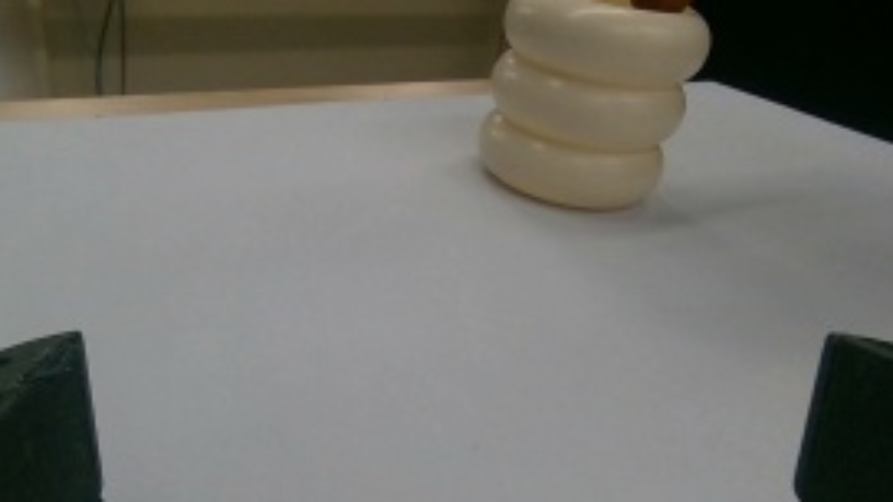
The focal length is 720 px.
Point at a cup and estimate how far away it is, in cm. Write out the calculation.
Position in the image: (589, 96)
Endpoints: (493, 72), (681, 119)
Size in the image = √((681 − 493)² + (119 − 72)²) = 194 px
Actual size ≈ 9.9 cm
Distance from the camera = focal length × actual size ÷ size in the image = 720 × 9.9 ÷ 194 = 36.7 cm
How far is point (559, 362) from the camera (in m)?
0.258
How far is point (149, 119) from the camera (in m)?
0.413
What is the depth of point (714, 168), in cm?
47.1
